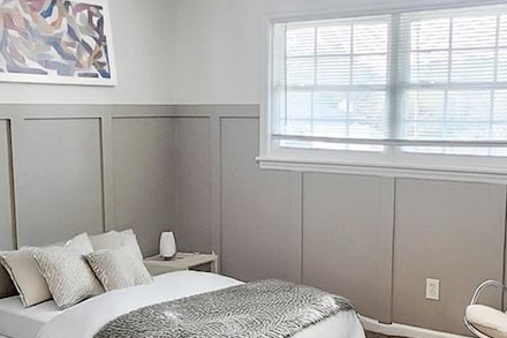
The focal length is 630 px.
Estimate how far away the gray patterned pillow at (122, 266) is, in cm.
367.6
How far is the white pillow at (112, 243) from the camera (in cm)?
410.2
